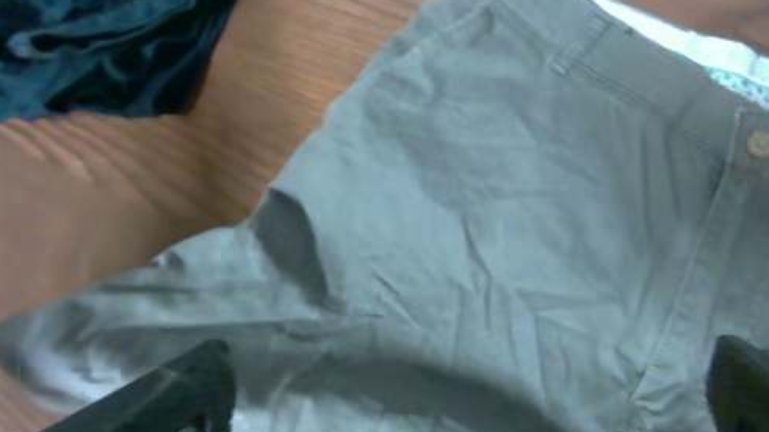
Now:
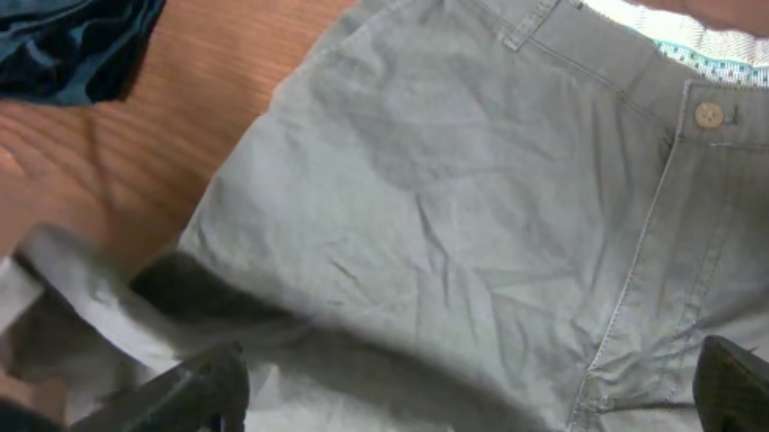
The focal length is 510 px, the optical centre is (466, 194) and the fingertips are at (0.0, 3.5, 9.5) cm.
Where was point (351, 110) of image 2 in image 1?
[401, 129]
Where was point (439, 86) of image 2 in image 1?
[487, 108]
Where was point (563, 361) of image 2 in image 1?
[606, 388]
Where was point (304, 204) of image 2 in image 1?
[353, 218]
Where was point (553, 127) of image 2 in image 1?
[601, 151]
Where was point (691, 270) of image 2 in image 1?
[741, 302]
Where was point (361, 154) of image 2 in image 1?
[409, 172]
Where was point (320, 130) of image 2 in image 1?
[370, 148]
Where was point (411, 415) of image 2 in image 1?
out of view
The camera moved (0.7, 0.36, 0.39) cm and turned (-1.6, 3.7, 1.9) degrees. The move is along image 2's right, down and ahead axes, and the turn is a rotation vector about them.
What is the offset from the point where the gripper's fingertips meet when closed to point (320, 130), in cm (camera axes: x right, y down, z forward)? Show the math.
Same point in image 1: (370, 148)
Lens distortion: small
Corrected for the turn = (370, 148) rotated by (1.6, -3.7, -1.9) degrees = (333, 137)
Shift in x = 333 - 320 = 13 px
Pixels from centre = 333 - 466 = -133 px
Depth = (focal length × move right - pixels from centre × move ahead) / shift = (510 × 0.7 - (-133) × 0.39) / 13 = (357 - (-51.87)) / 13 = 408.87 / 13 = 31.5 cm
Right of the camera = (x - centre x) × depth / focal length = (320 - 466) × 31.5 / 510 = -9.0 cm
Down from the camera = (y - centre y) × depth / focal length = (130 - 194) × 31.5 / 510 = -4.0 cm
From the fingertips = (right, down, depth) - fingertips = (-9.0, -4.0, 31.5) - (0.0, 3.5, 9.5) = (-9.0, -7.5, 22.0) cm
Between the fingers? no
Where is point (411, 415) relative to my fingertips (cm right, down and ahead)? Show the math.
Same point in image 1: out of view, so can't triangulate
Depth by eye ≈ 26.8 cm
Right of the camera = (x - centre x) × depth / focal length = (411 - 466) × 26.8 / 510 = -2.9 cm
Down from the camera = (y - centre y) × depth / focal length = (415 - 194) × 26.8 / 510 = 11.6 cm
From the fingertips = (right, down, depth) - fingertips = (-2.9, 11.6, 26.8) - (0.0, 3.5, 9.5) = (-2.9, 8.1, 17.3) cm
Between the fingers? no
